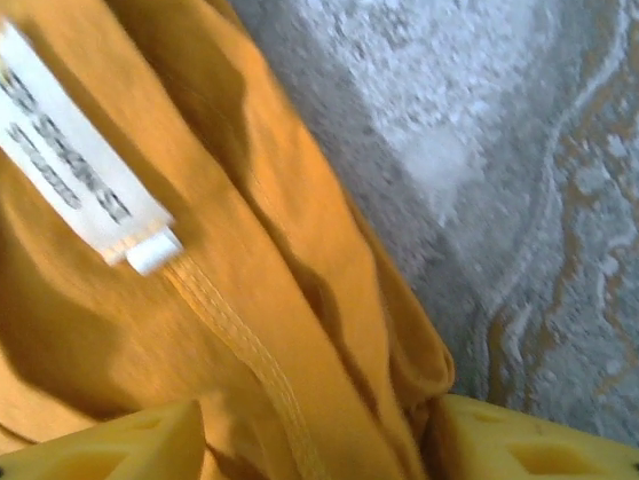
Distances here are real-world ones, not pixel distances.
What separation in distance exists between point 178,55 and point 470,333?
0.083 metres

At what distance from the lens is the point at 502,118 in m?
0.088

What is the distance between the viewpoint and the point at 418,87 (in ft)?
0.297

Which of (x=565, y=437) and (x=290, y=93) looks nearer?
(x=565, y=437)

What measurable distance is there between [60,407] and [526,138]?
11.7cm

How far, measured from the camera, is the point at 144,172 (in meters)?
0.085

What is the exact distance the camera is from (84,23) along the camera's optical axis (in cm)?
8.2

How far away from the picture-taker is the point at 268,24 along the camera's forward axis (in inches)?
3.77

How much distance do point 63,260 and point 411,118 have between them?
3.26 inches

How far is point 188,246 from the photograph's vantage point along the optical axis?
87mm

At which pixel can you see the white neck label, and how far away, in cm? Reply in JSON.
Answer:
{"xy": [64, 157], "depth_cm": 8.4}

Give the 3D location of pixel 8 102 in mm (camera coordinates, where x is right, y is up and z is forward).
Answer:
(-59, 26, 84)

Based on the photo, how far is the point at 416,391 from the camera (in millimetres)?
90

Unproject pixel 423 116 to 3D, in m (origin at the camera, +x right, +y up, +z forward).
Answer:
(0.021, 0.025, 0.091)

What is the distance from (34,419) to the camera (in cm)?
10.2
